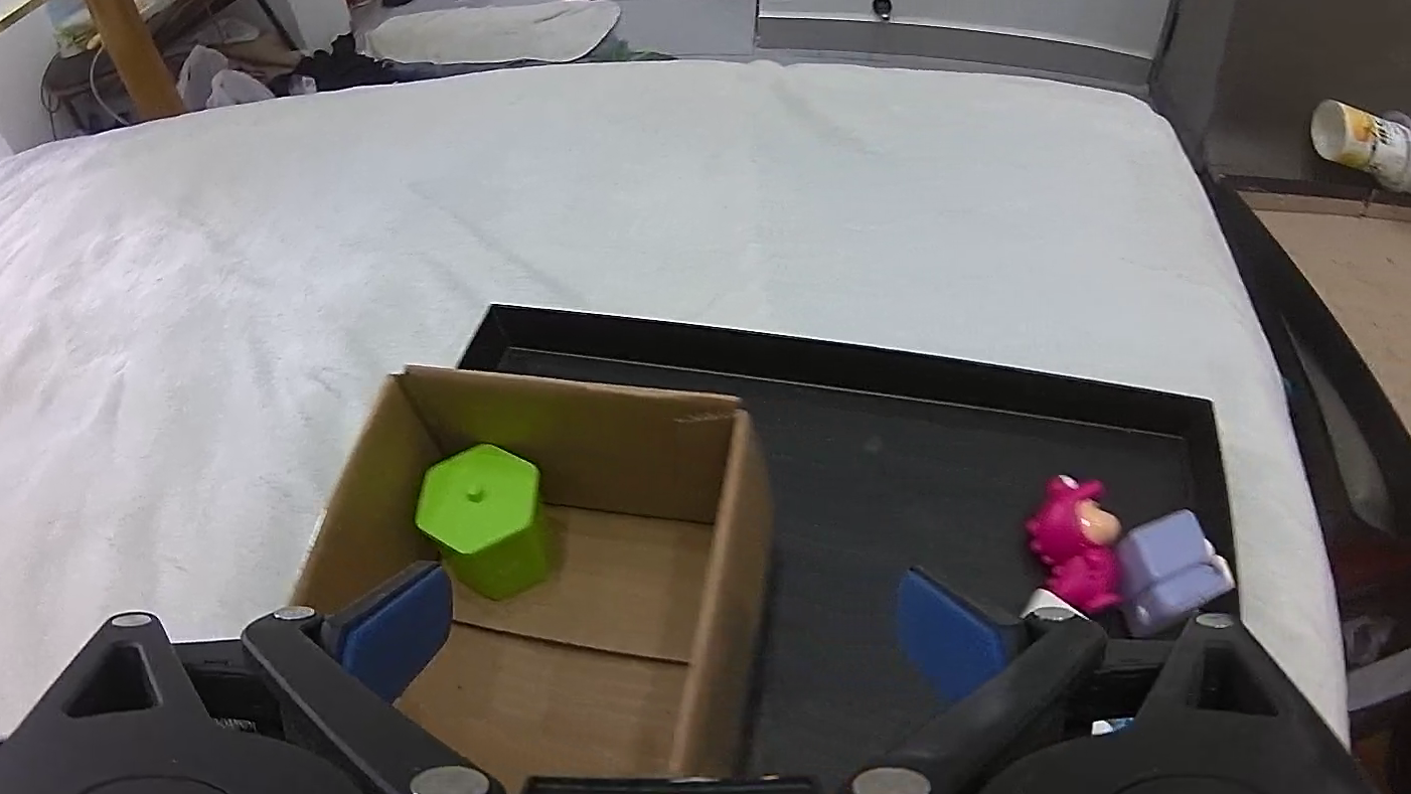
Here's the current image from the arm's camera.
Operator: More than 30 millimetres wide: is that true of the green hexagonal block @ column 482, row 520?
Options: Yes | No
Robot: Yes
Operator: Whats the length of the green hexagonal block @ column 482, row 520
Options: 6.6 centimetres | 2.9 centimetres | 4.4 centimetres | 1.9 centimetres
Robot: 6.6 centimetres
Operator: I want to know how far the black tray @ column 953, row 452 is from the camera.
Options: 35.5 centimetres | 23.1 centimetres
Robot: 35.5 centimetres
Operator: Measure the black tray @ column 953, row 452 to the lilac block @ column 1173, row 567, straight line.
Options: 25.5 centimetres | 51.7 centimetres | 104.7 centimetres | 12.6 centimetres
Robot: 12.6 centimetres
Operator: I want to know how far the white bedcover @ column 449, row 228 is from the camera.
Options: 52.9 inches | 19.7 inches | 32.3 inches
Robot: 19.7 inches
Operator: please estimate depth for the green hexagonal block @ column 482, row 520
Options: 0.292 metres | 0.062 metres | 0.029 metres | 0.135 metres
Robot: 0.292 metres
